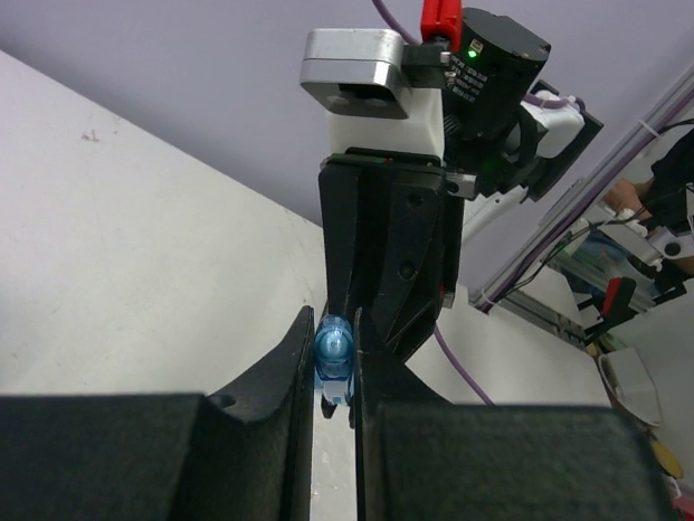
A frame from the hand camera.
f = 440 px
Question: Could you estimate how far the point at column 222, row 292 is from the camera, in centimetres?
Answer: 59.1

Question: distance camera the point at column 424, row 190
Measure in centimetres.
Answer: 19.3

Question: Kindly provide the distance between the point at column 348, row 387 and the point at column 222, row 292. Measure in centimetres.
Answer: 48.0

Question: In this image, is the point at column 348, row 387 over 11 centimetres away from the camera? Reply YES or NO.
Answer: YES

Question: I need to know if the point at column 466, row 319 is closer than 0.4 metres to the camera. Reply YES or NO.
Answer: NO

